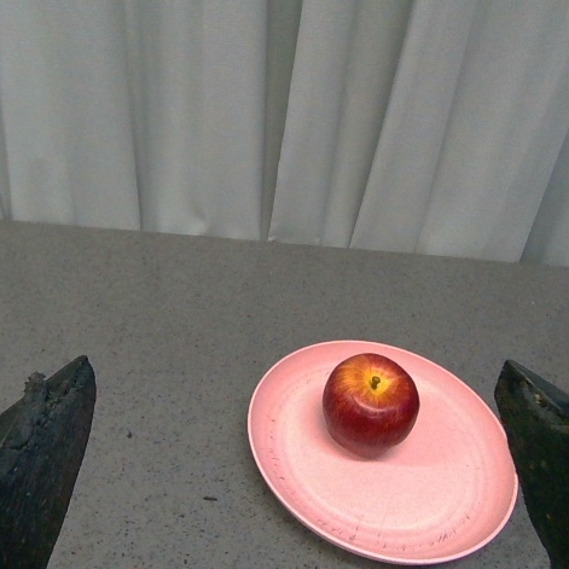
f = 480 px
Poking the glossy dark-red apple so it moves toward the image's vertical centre line: left or right side?
A. right
B. left
=> A
Would moving the gripper left in the camera's view bring it closer to the glossy dark-red apple?
A. no
B. yes
=> A
When the salmon-pink plate seen at column 429, row 503 is dragged toward the photo's centre, which side of it leads, right or left?
A. left
B. right
=> A
